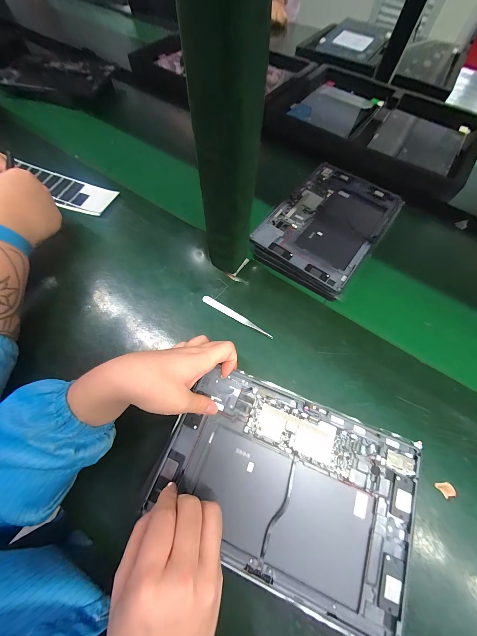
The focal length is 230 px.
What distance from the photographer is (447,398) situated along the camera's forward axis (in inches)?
11.11

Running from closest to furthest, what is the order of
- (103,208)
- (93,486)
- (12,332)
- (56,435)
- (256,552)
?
(56,435), (256,552), (93,486), (12,332), (103,208)

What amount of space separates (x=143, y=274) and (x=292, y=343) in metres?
0.25

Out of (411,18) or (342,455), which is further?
(411,18)

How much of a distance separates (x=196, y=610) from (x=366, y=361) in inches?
11.11

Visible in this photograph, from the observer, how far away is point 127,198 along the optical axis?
426 millimetres

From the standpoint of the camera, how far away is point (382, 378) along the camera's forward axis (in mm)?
294

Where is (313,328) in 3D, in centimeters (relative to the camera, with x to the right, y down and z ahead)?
(10.4, 1.5, 31.8)

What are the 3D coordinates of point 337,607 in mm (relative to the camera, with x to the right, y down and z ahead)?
(88, 259, 206)

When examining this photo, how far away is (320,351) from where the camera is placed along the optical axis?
12.14 inches

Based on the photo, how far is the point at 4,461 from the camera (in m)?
0.19

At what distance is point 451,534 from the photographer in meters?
0.24

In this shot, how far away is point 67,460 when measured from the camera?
19.9 centimetres

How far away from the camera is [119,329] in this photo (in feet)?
1.05

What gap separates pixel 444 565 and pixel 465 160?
2.043ft

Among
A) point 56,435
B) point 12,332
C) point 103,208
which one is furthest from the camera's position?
point 103,208

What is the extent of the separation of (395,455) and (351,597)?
13.1 cm

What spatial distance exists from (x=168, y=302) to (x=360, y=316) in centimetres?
28.1

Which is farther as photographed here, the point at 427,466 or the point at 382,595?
the point at 427,466

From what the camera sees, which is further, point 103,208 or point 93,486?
point 103,208

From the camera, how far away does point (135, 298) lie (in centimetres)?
34.0

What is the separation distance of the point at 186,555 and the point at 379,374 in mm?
272

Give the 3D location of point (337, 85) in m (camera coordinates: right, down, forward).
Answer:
(0.273, -0.639, 0.635)
